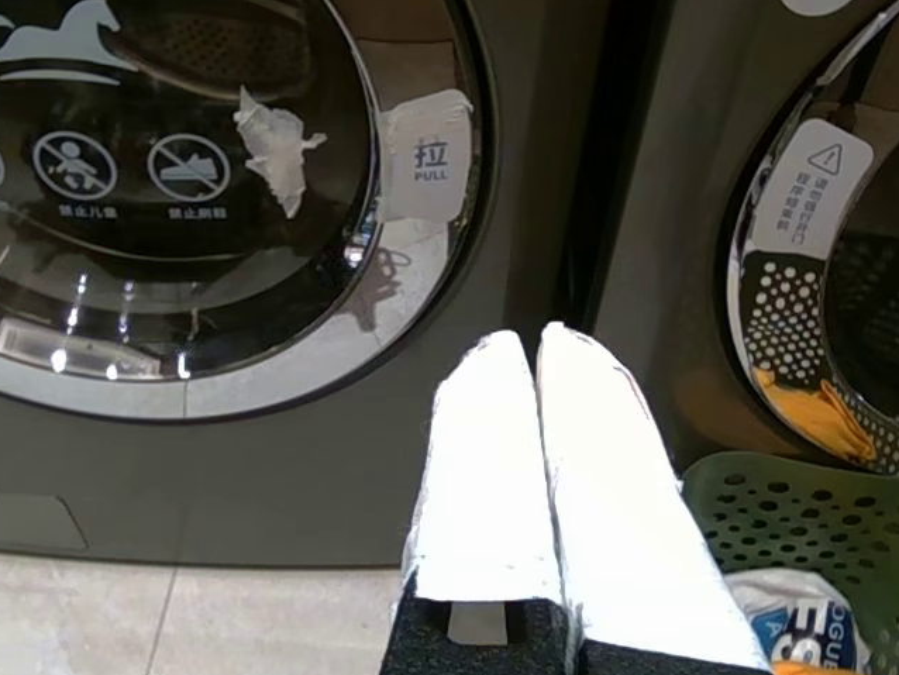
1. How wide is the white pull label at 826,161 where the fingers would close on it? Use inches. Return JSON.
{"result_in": 2.1}
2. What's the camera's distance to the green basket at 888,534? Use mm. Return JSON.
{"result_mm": 848}
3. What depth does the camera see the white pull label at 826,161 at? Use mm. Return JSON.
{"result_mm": 565}
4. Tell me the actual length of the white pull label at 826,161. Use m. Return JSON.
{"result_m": 0.091}
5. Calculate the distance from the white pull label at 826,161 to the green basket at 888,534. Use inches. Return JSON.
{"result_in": 17.0}
